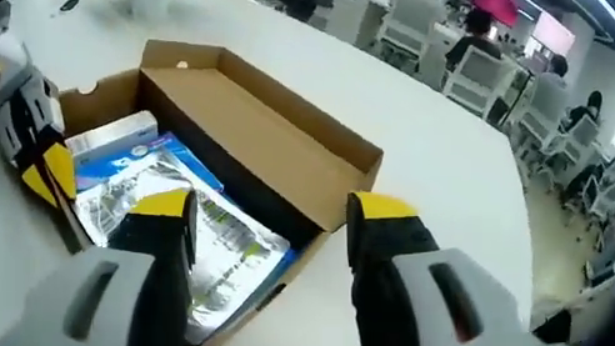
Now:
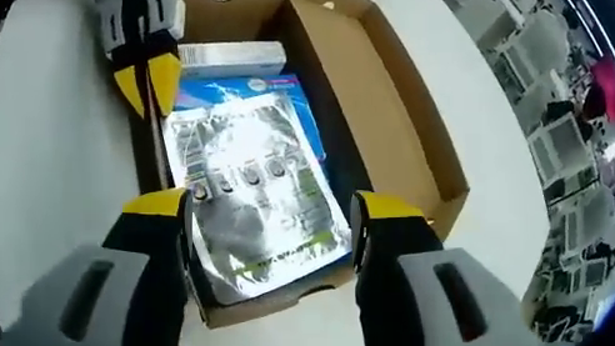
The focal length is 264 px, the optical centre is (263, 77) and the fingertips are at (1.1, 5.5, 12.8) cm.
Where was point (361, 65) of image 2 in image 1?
[228, 103]
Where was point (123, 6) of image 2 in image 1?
[12, 118]
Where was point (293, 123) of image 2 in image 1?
[180, 169]
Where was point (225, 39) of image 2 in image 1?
[101, 124]
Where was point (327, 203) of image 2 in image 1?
[241, 221]
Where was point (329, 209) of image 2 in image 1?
[245, 225]
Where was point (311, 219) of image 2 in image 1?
[232, 238]
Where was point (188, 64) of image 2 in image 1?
[77, 152]
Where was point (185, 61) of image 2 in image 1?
[74, 151]
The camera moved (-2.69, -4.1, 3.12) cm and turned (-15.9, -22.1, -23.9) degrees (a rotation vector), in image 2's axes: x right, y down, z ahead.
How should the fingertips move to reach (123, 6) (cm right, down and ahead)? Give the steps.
In image 1: (12, 118)
Lens distortion: too large to triangulate
Depth by eye ≈ 20.2 cm
Right of the camera ≈ -12.4 cm
Down from the camera ≈ -6.2 cm
From the fingertips = (right, down, depth) - fingertips = (-12.4, -6.2, 20.2) - (1.1, 5.5, 12.8) = (-13.5, -11.7, 7.4) cm
Between the fingers? no
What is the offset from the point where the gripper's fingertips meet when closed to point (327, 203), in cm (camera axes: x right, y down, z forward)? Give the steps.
In image 1: (241, 221)
Lens distortion: noticeable, but triangulation still works here
Without the rotation = (241, 221) rotated by (15.9, 22.1, 23.9) degrees = (302, 140)
Disparity in y = 140 - 203 = -63 px
Pixels from centre = 140 - 77 = 63 px
Depth = (focal length × move down - pixels from centre × move ahead) / disparity = (264 × (-4.1) - 63 × 3.12) / (-63) = (-1082.4 - 196.56) / (-63) = -1278.96 / (-63) = 20.3 cm
Right of the camera ≈ 5.5 cm
Down from the camera ≈ 10.9 cm
From the fingertips = (right, down, depth) - fingertips = (5.5, 10.9, 20.3) - (1.1, 5.5, 12.8) = (4.4, 5.4, 7.5) cm
Between the fingers? no
